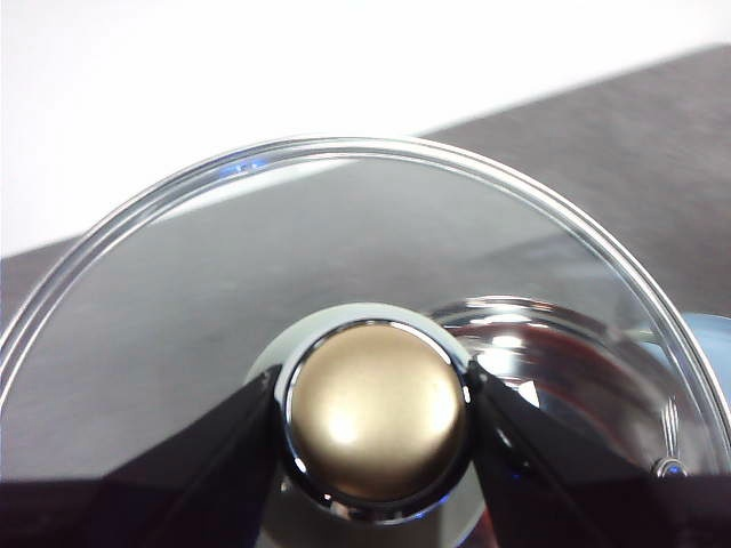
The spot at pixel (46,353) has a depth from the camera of 62.3 centimetres.
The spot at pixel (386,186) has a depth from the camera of 79.7 centimetres.
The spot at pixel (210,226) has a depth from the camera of 77.2 centimetres.
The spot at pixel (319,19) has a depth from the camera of 70.4 centimetres.
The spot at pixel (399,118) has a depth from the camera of 83.9 centimetres.
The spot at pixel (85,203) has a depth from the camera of 74.7 centimetres.
